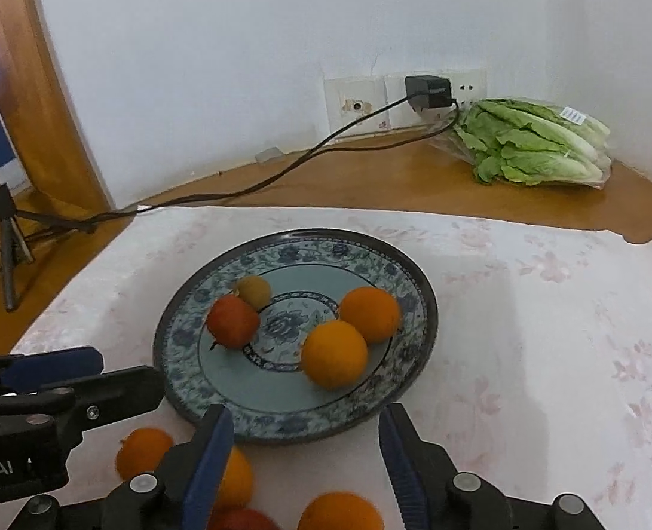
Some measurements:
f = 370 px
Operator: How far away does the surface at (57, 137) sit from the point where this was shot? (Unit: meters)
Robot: 0.370 metres
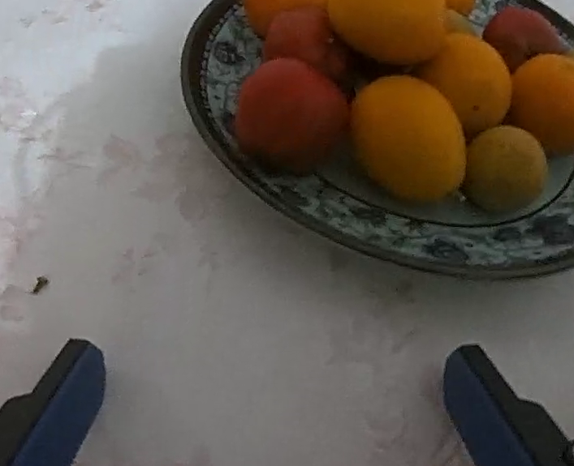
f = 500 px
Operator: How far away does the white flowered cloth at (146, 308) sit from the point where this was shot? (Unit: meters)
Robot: 0.129 metres
